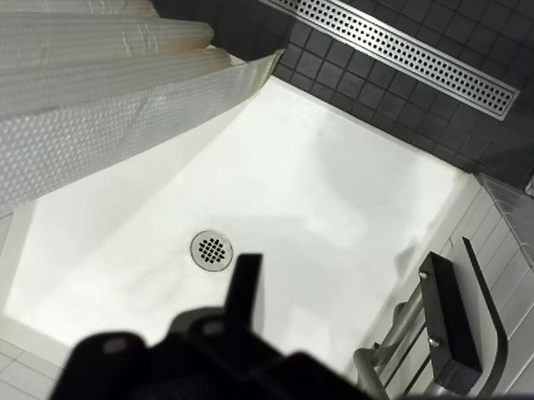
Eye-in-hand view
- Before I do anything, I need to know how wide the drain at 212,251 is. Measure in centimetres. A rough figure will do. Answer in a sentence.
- The true width of the drain at 212,251 is 12 cm.
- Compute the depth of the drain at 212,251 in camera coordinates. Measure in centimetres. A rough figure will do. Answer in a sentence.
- The depth of the drain at 212,251 is 149 cm.
